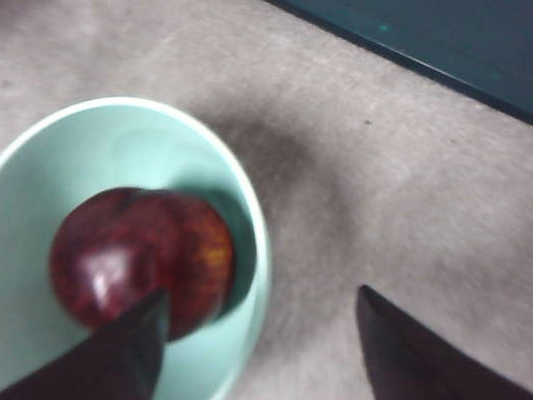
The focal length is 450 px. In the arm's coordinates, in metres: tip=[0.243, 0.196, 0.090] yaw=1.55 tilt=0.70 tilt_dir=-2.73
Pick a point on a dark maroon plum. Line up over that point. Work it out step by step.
Dark maroon plum: pixel (138, 258)
Where the gripper would land: (314, 304)
Gap right in the picture ≈ -0.042 m
Gap up in the picture ≈ 0.013 m
Picture right, in the arm's axes = (cos(yaw), sin(yaw)) = (cos(1.55), sin(1.55)) = (0.021, 1.000)
Picture up, in the arm's axes = (-sin(yaw), cos(yaw)) = (-1.000, 0.021)
Move = gap right × picture right + gap up × picture up = -0.042 × (0.021, 1.000) + 0.013 × (-1.000, 0.021) = (-0.014, -0.042) m
Target = tip + move = (0.243, 0.196) + (-0.014, -0.042) = (0.229, 0.154) m
Length of the move = √((-0.014)² + (-0.042)²) = 0.044 m
Lined up already (within 0.02 m)? 0.044 ≥ 0.02, so no
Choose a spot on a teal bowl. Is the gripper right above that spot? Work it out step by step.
Teal bowl: pixel (1, 254)
Where the gripper would land: (314, 304)
Gap right in the picture ≈ -0.109 m
Gap up in the picture ≈ 0.017 m
Picture right, in the arm's axes = (cos(yaw), sin(yaw)) = (cos(1.55), sin(1.55)) = (0.021, 1.000)
Picture up, in the arm's axes = (-sin(yaw), cos(yaw)) = (-1.000, 0.021)
Move = gap right × picture right + gap up × picture up = -0.109 × (0.021, 1.000) + 0.017 × (-1.000, 0.021) = (-0.019, -0.109) m
Target = tip + move = (0.243, 0.196) + (-0.019, -0.109) = (0.224, 0.087) m
Length of the move = √((-0.019)² + (-0.109)²) = 0.111 m
Lined up (within 0.02 m)? 0.111 ≥ 0.02, so no
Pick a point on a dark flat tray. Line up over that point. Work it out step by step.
Dark flat tray: pixel (432, 23)
Where the gripper would land: (314, 304)
Gap right in the picture ≈ 0.054 m
Gap up in the picture ≈ 0.113 m
Picture right, in the arm's axes = (cos(yaw), sin(yaw)) = (cos(1.55), sin(1.55)) = (0.021, 1.000)
Picture up, in the arm's axes = (-sin(yaw), cos(yaw)) = (-1.000, 0.021)
Move = gap right × picture right + gap up × picture up = 0.054 × (0.021, 1.000) + 0.113 × (-1.000, 0.021) = (-0.112, 0.056) m
Target = tip + move = (0.243, 0.196) + (-0.112, 0.056) = (0.131, 0.252) m
Length of the move = √((-0.112)² + 0.056²) = 0.125 m
Lined up already (within 0.02 m)? 0.125 ≥ 0.02, so no
